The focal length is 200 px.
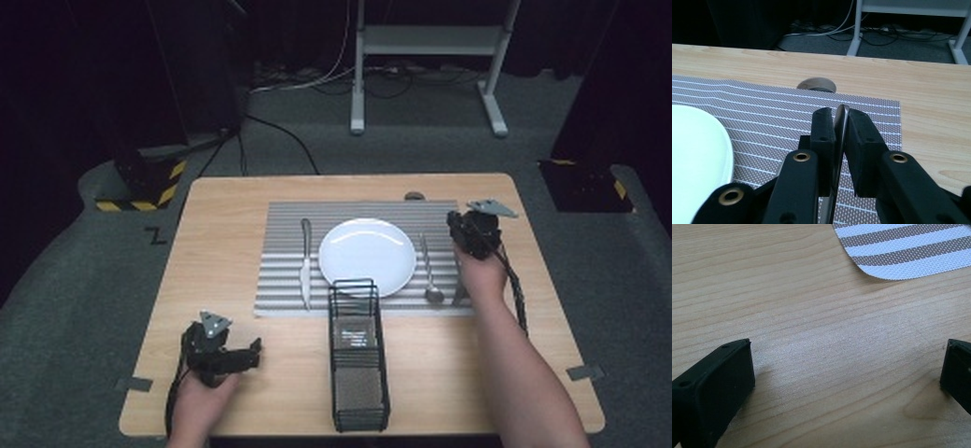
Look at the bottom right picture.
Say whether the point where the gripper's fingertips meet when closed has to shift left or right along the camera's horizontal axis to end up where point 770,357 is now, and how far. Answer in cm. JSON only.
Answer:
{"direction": "left", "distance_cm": 3.9}

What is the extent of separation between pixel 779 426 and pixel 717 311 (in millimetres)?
74

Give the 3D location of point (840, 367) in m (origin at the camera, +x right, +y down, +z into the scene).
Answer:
(0.010, 0.016, 0.102)

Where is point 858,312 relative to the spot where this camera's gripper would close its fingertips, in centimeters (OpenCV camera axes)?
(0.8, -2.1, 0.3)

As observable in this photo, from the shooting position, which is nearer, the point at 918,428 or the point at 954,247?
the point at 918,428

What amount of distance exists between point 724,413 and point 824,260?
106 mm

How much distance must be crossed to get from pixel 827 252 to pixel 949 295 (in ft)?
0.269

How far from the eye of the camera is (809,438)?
88 millimetres

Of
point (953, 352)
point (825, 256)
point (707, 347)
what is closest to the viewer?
point (953, 352)

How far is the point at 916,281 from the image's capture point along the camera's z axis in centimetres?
12.5

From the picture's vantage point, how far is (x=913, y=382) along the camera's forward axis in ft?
0.321

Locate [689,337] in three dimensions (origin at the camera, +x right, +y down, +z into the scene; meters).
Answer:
(-0.072, 0.001, 0.111)

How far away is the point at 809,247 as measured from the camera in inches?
5.53

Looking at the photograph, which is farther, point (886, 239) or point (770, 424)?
point (886, 239)

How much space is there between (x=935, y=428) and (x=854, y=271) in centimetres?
9.7

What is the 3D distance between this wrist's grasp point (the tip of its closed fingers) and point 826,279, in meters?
0.046

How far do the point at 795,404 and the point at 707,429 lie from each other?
40mm

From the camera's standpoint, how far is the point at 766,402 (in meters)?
0.095

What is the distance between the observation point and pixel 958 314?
0.114 meters

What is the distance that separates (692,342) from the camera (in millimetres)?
110

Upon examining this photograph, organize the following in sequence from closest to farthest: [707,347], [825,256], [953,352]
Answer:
[953,352]
[707,347]
[825,256]

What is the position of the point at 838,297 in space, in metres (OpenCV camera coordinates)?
(0.010, -0.023, 0.121)

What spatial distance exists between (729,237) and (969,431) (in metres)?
0.184

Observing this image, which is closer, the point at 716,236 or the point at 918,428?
the point at 918,428

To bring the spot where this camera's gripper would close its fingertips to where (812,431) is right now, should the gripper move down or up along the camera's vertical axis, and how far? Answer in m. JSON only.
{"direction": "down", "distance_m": 0.034}

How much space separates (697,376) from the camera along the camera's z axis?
6.1 centimetres

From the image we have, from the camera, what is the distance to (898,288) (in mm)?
123
